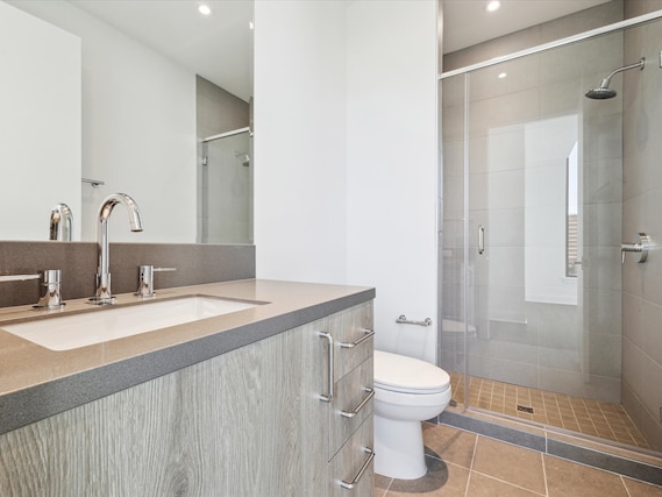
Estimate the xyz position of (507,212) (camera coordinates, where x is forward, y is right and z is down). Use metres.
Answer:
(2.20, 1.17, -0.24)

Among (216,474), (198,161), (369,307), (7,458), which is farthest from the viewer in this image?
(198,161)

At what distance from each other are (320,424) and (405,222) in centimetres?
145

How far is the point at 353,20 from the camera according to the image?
2229mm

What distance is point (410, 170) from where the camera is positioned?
2.03 metres

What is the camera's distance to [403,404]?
138cm

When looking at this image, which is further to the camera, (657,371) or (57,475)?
(657,371)

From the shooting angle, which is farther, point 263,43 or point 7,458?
point 263,43

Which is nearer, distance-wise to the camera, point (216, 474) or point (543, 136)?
point (216, 474)

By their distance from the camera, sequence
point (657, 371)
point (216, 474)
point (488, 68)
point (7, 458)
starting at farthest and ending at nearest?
1. point (488, 68)
2. point (657, 371)
3. point (216, 474)
4. point (7, 458)

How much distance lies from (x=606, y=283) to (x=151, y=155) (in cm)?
244

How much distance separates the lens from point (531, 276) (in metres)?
2.18

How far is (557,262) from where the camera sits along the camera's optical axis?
2.09 meters

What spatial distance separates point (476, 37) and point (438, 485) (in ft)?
9.80

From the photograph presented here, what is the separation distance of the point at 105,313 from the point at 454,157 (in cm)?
200

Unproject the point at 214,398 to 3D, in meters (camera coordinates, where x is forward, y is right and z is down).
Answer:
(0.55, -0.19, 0.24)

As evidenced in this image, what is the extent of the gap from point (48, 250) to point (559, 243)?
2470 mm

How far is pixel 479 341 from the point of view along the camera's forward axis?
86.7 inches

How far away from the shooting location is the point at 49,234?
0.89m

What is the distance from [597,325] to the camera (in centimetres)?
201

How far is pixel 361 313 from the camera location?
3.41 feet

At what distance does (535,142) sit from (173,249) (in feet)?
7.30

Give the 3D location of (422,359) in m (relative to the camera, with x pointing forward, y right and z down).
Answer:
(1.99, 0.55, 0.66)
